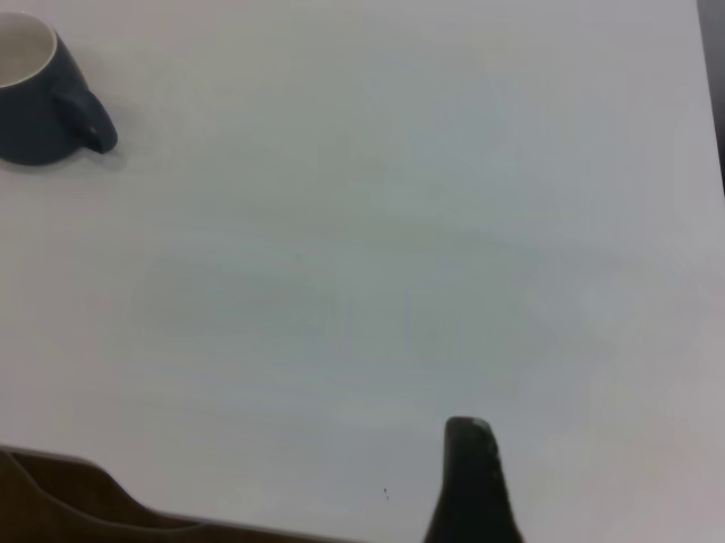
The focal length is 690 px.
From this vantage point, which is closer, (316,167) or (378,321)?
(378,321)

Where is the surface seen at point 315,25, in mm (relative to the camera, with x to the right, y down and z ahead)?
(-38, -238, 652)

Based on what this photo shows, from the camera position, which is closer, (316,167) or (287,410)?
(287,410)

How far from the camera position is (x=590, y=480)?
462mm

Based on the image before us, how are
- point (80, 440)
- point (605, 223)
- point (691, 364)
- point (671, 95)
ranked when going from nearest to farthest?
point (80, 440) < point (691, 364) < point (605, 223) < point (671, 95)

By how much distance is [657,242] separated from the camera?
1.822 ft

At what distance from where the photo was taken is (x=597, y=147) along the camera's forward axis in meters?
0.599

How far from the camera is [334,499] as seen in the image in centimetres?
44.8

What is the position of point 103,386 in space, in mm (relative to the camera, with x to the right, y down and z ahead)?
(-173, 75, 476)

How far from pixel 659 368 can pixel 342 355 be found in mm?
230

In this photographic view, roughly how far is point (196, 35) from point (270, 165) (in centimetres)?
16.4

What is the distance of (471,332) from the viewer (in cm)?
50.9

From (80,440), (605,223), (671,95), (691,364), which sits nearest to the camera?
(80,440)

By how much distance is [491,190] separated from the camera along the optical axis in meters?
0.571

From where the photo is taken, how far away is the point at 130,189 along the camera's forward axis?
1.816ft

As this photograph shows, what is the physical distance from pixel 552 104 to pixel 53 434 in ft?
1.585

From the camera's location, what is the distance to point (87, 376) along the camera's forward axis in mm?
479

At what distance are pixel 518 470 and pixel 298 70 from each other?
0.389 meters

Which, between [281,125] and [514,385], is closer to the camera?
[514,385]

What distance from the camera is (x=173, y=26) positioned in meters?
0.641

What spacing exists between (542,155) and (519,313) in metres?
0.155

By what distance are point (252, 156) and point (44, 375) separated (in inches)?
9.15

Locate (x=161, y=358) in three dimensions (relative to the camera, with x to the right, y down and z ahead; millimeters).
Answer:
(-137, 57, 488)
